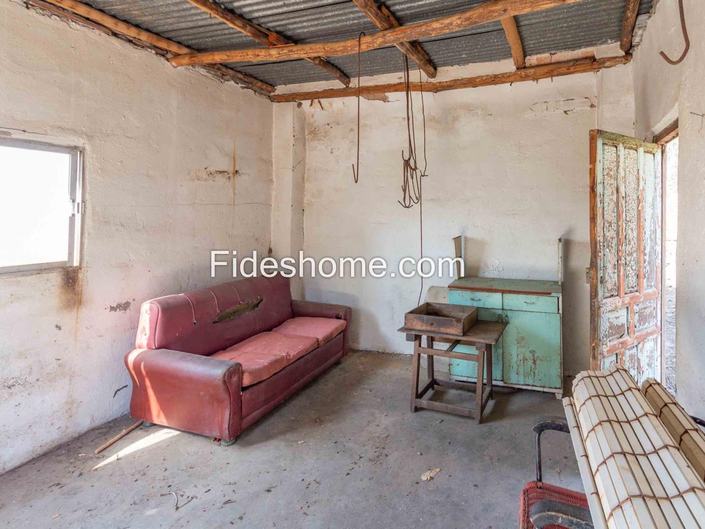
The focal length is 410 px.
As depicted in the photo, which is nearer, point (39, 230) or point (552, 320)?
point (39, 230)

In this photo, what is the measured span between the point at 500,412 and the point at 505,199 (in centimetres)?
217

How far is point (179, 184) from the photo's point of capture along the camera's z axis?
3.75m

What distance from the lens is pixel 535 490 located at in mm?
1696

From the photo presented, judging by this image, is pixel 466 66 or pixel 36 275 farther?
pixel 466 66

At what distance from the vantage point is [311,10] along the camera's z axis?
298 cm

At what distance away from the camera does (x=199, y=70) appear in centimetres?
393

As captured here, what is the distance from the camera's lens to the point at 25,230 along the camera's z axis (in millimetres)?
2715

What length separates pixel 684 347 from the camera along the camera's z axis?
2408mm

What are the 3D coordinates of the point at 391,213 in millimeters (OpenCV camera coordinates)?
(458, -593, 4789)

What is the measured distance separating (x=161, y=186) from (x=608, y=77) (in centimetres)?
422

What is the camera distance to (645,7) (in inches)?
119

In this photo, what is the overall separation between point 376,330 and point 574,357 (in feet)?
6.95

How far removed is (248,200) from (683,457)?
4331 mm

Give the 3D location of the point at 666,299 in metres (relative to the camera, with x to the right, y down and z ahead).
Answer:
(3.17, 0.35, 4.13)

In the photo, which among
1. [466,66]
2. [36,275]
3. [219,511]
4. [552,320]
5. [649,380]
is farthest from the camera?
[466,66]

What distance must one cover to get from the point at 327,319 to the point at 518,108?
2999 mm

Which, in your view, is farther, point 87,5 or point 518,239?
point 518,239

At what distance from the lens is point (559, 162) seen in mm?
4117

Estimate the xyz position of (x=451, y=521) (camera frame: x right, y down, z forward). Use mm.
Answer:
(520, 1348, 2146)

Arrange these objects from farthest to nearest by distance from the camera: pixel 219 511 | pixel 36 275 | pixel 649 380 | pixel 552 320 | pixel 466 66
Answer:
pixel 466 66 > pixel 552 320 > pixel 36 275 > pixel 219 511 > pixel 649 380

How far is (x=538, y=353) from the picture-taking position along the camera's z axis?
3639 millimetres

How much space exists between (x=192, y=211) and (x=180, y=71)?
1.26 m
